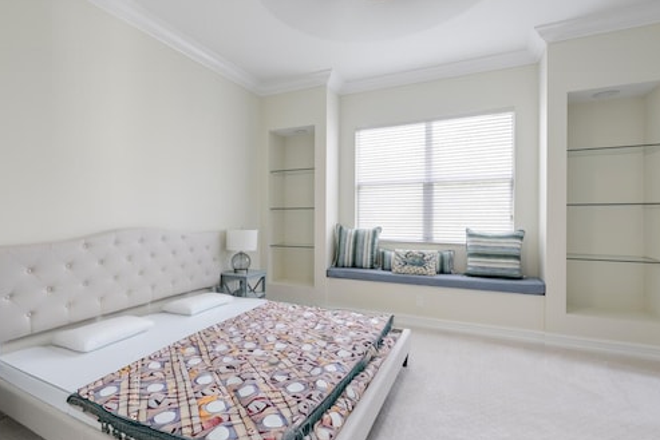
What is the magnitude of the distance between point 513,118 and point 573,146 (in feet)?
2.08

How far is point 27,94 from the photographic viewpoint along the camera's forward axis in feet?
6.82

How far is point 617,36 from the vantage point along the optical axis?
10.2ft

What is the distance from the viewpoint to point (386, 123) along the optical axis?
4364mm

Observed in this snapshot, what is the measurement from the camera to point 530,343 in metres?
3.41

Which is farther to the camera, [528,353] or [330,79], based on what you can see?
[330,79]

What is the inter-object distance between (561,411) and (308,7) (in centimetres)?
323

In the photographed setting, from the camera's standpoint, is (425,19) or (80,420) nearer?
(80,420)

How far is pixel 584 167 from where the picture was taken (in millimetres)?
3553

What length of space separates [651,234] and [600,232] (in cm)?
35

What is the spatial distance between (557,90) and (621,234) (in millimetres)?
1506

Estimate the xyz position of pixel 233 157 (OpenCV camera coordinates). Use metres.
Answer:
(-1.15, -0.74, 4.03)

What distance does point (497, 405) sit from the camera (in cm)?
228

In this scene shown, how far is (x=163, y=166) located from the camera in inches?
121

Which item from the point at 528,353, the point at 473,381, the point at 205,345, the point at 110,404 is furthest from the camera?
the point at 528,353

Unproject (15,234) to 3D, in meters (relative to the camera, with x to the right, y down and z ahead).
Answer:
(-1.95, 0.09, 2.02)

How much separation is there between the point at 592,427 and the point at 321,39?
3.51 m

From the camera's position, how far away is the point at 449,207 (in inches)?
164

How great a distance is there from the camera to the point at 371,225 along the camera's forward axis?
178 inches

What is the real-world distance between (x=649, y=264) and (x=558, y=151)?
4.30 ft

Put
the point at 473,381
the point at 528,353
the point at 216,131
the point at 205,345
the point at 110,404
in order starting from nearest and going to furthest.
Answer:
the point at 110,404, the point at 205,345, the point at 473,381, the point at 528,353, the point at 216,131

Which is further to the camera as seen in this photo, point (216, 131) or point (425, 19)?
point (216, 131)

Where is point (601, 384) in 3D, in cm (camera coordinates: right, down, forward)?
(193, 118, 261)
